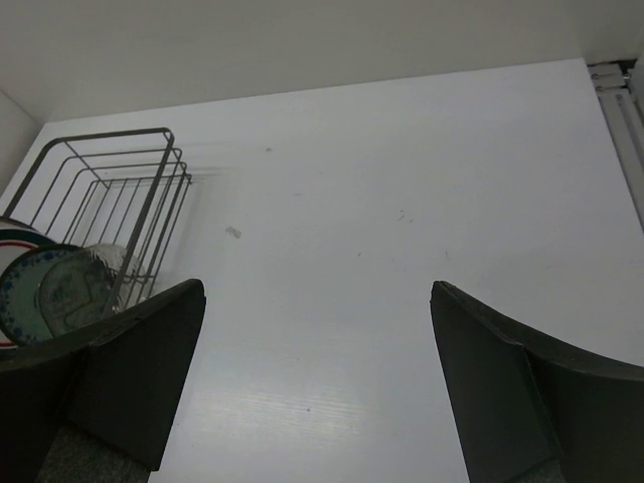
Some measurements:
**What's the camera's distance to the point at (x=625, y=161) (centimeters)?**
54 centimeters from the camera.

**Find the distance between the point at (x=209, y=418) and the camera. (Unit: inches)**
Close to 19 inches.

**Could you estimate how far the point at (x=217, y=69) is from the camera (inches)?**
Maybe 29 inches.

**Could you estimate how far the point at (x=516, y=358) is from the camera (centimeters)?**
It's about 8 centimeters away.

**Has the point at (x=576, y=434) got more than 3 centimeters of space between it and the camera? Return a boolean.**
True

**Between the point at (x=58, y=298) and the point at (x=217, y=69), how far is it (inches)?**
Best guess: 18 inches.

